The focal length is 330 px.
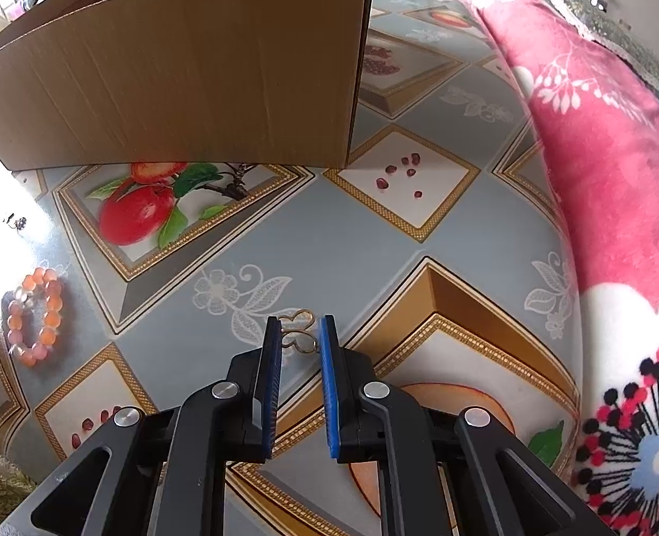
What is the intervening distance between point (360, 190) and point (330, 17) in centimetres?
9.3

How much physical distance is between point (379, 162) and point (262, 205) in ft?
0.24

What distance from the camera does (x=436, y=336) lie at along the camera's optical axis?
13.2 centimetres

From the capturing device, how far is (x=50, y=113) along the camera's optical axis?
0.409ft

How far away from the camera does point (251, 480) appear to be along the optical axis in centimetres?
10.6

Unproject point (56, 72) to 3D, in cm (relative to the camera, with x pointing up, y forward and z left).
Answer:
(10.0, 9.9, 14.0)

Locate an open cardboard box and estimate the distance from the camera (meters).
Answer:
[170, 76], 0.117 meters

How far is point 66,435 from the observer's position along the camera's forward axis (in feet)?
0.33

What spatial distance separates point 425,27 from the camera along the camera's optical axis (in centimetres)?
28.4

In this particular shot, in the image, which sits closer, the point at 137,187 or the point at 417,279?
the point at 417,279

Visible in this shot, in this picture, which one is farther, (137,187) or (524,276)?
(137,187)

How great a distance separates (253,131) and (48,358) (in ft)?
0.54

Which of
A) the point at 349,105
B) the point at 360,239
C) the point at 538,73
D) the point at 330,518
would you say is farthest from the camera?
the point at 538,73

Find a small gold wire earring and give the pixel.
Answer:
(299, 331)

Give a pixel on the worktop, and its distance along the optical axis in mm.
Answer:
(349, 266), 150 mm

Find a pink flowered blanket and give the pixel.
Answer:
(624, 197)

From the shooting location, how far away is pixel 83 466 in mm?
43

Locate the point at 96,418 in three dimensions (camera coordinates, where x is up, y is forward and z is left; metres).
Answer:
(-0.071, 0.109, 0.104)

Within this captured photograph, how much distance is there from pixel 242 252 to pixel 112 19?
128mm

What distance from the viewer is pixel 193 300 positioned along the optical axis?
0.14 meters

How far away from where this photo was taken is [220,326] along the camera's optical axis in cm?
13.5
